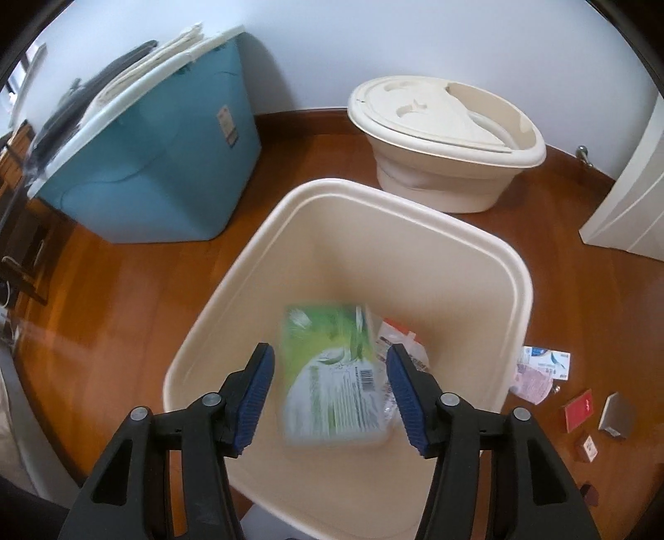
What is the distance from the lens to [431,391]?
8.1 cm

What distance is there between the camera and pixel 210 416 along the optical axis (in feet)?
0.21

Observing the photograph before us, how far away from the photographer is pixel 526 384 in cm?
30.4

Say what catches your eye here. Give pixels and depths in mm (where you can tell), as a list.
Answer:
- cream bin (477, 236): 166 mm
- small brown box (587, 446)
- wood floor (124, 299): 506 mm
- grey box (618, 419)
- pink wrapper (533, 384): 301 mm
- red card (578, 411)

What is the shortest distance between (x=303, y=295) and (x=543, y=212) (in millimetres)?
615

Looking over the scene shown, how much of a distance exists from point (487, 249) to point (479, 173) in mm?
241

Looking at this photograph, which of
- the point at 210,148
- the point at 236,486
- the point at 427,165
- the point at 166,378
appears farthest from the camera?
the point at 210,148

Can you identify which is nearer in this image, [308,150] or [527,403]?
[527,403]

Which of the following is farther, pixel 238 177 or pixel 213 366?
pixel 238 177

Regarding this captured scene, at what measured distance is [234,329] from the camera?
7.59 inches

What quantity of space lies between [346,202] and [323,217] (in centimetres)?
2.9

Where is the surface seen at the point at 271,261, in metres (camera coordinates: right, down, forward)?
(-0.049, -0.020, 0.207)

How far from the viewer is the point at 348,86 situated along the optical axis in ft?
1.61

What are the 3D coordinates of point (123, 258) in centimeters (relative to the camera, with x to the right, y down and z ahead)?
(-61.3, -8.1, 56.9)

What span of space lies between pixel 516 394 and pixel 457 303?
260 mm

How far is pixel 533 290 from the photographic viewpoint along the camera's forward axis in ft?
1.25

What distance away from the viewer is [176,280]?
49.9cm

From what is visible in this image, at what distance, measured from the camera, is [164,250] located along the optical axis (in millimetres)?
543
